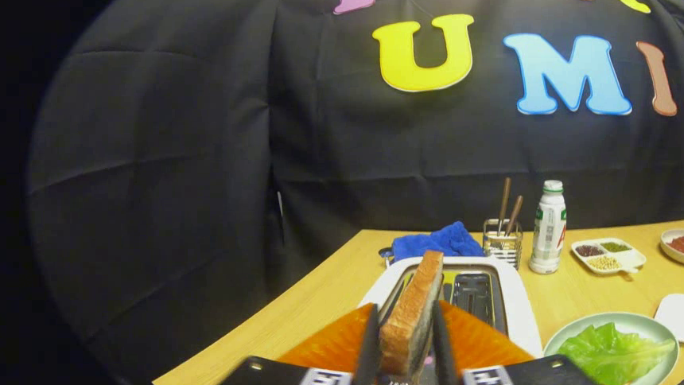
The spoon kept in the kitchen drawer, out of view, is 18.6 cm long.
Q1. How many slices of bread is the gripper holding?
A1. One slice.

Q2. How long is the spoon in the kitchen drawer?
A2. The spoon is 18.6 cm long.

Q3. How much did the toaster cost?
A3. Can't tell from the photo.

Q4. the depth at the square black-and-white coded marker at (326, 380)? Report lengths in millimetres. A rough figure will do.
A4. 60 millimetres.

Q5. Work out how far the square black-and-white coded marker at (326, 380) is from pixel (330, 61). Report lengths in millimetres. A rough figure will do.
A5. 936 millimetres.

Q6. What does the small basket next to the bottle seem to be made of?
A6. It seems to be made of metal.

